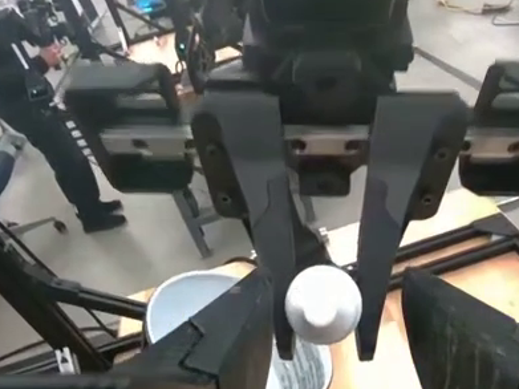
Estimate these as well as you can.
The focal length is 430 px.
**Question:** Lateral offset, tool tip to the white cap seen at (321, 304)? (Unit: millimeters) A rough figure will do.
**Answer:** 5 millimetres to the left

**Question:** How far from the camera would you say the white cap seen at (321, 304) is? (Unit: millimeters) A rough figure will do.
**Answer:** 107 millimetres

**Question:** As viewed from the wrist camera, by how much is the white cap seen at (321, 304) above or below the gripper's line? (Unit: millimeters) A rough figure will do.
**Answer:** 2 millimetres down

